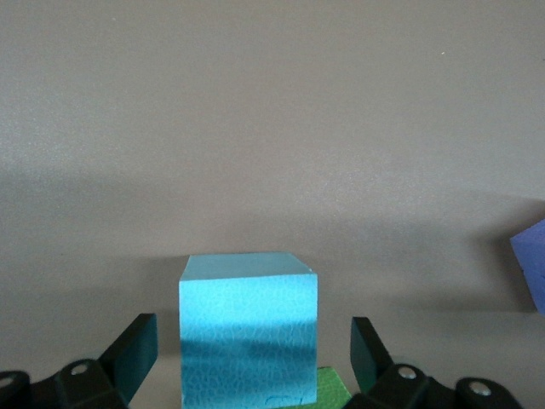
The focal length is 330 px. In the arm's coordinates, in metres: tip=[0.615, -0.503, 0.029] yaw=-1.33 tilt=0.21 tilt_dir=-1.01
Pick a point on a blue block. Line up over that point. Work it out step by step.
Blue block: pixel (248, 329)
Where the gripper would land: (254, 333)
Offset right in the image ≈ -0.005 m
Offset up in the image ≈ 0.013 m
Image right, in the arm's axes = (cos(yaw), sin(yaw)) = (cos(-1.33), sin(-1.33)) = (0.238, -0.971)
Image up, in the arm's axes = (-sin(yaw), cos(yaw)) = (0.971, 0.238)
Move = offset right · image right + offset up · image up = -0.005 · (0.238, -0.971) + 0.013 · (0.971, 0.238) = (0.011, 0.008) m
New position = tip + move = (0.615, -0.503) + (0.011, 0.008) = (0.626, -0.495) m
Distance to move = √(0.011² + 0.008²) = 0.014 m
Already lined up (within 0.02 m)? 0.014 < 0.02, so yes
